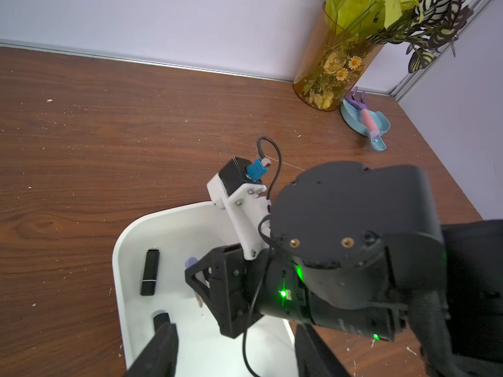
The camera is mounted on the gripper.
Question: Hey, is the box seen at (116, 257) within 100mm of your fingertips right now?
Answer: No.

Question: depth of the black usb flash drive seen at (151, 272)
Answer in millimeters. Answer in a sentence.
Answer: Measured from the camera, the black usb flash drive seen at (151, 272) is 285mm away.

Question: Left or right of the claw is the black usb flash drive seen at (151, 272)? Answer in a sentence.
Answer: To grasp the black usb flash drive seen at (151, 272), the jaws have to slide left.

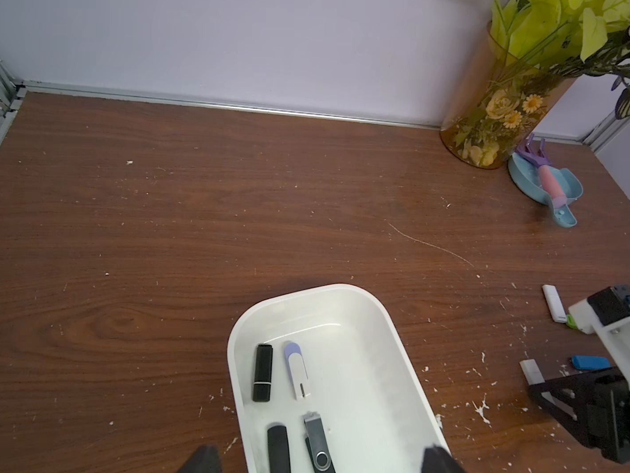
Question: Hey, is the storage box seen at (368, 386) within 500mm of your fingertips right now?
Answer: Yes.

